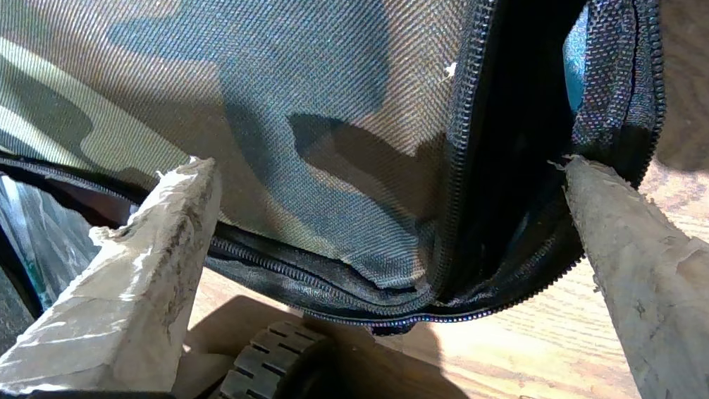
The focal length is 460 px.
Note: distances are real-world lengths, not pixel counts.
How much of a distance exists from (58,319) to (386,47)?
9.3 centimetres

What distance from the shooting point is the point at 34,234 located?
596 millimetres

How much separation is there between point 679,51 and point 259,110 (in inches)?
8.27

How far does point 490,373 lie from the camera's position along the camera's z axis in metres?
0.393

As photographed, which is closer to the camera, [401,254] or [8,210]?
[401,254]

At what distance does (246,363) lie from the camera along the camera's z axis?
41.0 centimetres

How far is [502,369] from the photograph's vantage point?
383 mm

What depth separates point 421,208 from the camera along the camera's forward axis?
14.1 centimetres

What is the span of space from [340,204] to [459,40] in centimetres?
7.4

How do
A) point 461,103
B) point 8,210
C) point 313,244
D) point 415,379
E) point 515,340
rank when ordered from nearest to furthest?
1. point 461,103
2. point 313,244
3. point 515,340
4. point 415,379
5. point 8,210

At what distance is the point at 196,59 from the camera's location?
0.141m

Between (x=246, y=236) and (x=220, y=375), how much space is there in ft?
1.198

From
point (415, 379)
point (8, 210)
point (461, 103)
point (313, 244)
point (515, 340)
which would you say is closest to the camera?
point (461, 103)

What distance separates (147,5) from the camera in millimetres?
137

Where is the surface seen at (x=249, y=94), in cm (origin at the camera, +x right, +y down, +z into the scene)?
(-3.3, -3.3, 14.3)

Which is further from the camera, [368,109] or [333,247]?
[333,247]

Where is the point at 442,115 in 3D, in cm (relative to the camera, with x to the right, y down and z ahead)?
(2.3, -2.2, 11.7)

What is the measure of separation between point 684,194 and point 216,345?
22.57 inches

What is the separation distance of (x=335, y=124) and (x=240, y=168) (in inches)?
1.91

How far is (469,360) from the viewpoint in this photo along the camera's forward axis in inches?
15.65

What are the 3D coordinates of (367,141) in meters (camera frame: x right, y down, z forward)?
(0.004, -0.017, 0.137)

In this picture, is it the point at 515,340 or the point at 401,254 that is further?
the point at 515,340

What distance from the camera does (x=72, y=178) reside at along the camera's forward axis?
0.687 feet
